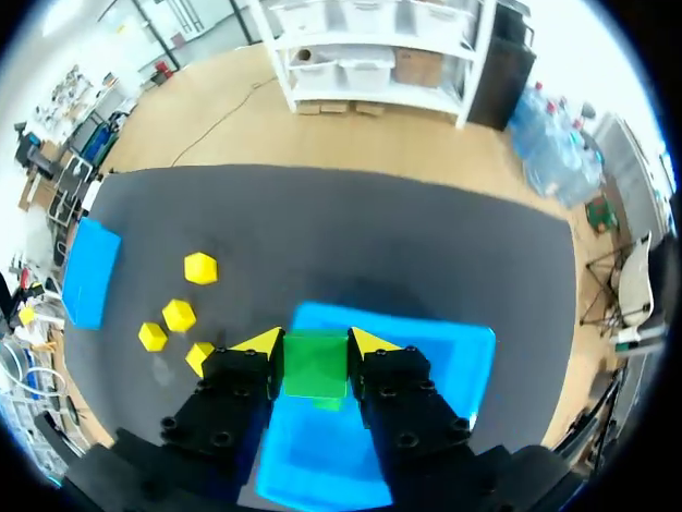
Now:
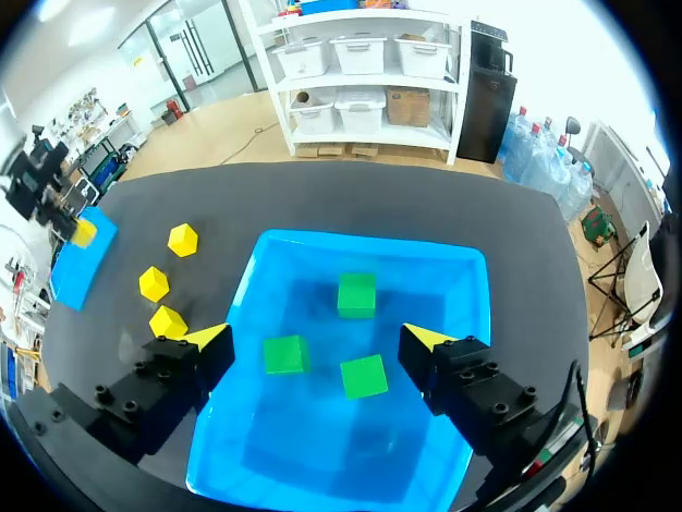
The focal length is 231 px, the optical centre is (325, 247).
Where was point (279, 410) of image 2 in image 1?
[317, 425]
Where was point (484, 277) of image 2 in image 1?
[489, 354]
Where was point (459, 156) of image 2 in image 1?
[468, 121]
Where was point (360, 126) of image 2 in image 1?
[365, 85]
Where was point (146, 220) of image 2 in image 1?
[151, 230]
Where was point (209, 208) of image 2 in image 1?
[221, 224]
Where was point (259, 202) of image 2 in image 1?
[277, 222]
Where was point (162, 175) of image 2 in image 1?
[159, 171]
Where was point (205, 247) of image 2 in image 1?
[224, 273]
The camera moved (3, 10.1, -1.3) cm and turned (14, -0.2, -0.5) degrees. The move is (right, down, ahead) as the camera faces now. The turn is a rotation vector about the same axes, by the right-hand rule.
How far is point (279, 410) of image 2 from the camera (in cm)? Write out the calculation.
In image 1: (317, 425)
Lens distortion: too large to triangulate
Depth by eye ≈ 16.2 cm
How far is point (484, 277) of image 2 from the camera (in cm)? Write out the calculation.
In image 1: (489, 354)
Lens distortion: too large to triangulate
Depth by eye ≈ 12.7 cm
